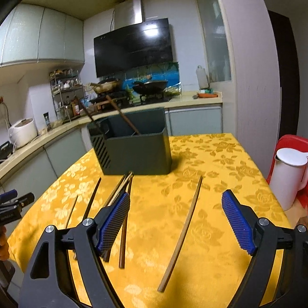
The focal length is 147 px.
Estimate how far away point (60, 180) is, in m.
0.40
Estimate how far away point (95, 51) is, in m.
1.10
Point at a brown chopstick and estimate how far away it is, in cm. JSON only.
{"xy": [182, 234], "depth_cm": 21.1}
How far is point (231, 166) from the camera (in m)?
0.37
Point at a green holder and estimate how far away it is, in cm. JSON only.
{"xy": [139, 151], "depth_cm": 34.9}
